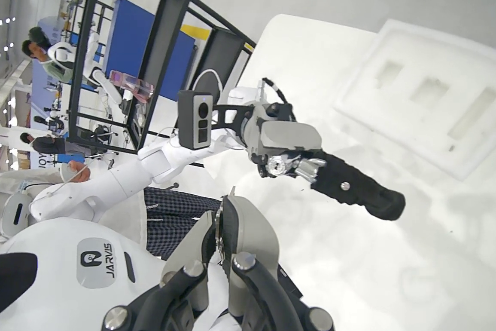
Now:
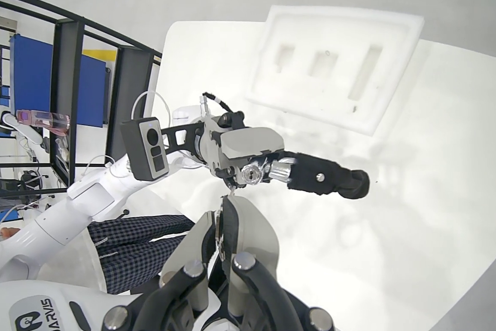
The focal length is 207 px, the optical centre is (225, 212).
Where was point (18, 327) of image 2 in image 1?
[82, 260]
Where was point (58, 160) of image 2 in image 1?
[134, 123]
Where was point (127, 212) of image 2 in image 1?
[177, 185]
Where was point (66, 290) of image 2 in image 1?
[123, 241]
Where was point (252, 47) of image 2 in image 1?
[353, 55]
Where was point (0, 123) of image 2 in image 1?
[89, 77]
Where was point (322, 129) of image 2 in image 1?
[407, 158]
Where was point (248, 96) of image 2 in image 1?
[337, 105]
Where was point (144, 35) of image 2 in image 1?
[238, 20]
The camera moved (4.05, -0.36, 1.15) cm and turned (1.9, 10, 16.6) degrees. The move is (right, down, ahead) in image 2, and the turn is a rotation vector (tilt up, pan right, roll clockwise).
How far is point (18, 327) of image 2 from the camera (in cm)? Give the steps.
In image 1: (82, 260)
Lens distortion: too large to triangulate
Depth by eye ≈ 26.5 cm
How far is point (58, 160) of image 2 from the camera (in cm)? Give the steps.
In image 1: (134, 123)
Lens distortion: small
With the camera's turn undone = (134, 123) rotated by (-1.9, -10, -16.6) degrees = (65, 160)
Parallax in x = 65 - 58 = 7 px, too small to triangulate
Depth by eye ≈ 106.0 cm
